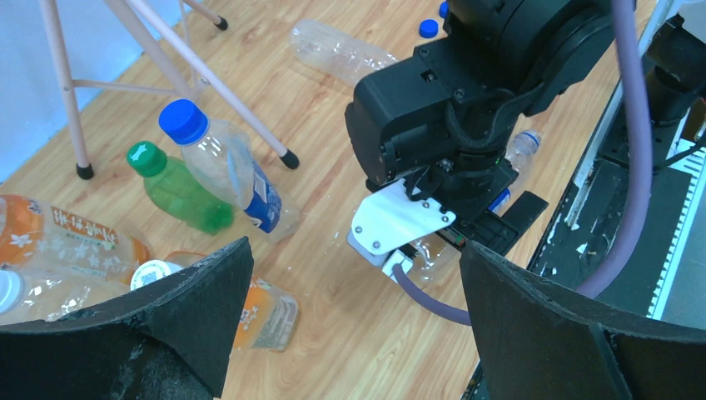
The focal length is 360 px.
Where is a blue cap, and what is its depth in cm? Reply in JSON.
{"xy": [182, 118], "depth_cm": 25.9}
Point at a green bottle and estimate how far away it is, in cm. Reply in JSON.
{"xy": [182, 199], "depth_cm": 38.3}
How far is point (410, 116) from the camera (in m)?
0.194
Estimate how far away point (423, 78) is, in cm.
20.6
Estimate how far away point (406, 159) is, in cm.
21.6
